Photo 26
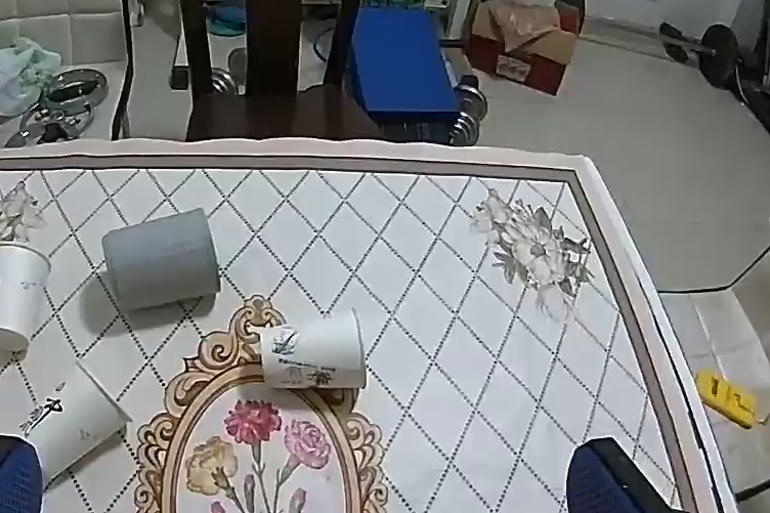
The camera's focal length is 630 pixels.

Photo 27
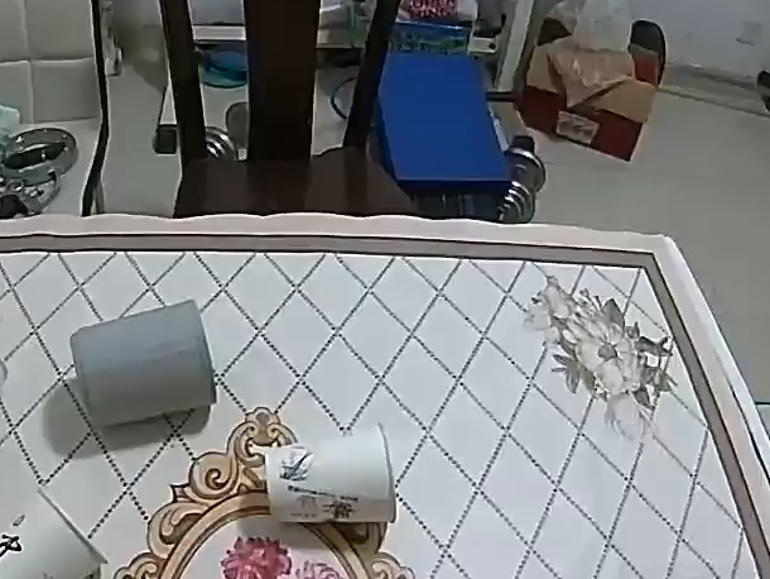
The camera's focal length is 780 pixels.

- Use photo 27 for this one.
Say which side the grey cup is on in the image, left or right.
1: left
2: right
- 1
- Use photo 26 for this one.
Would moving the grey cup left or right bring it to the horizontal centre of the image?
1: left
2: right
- 2
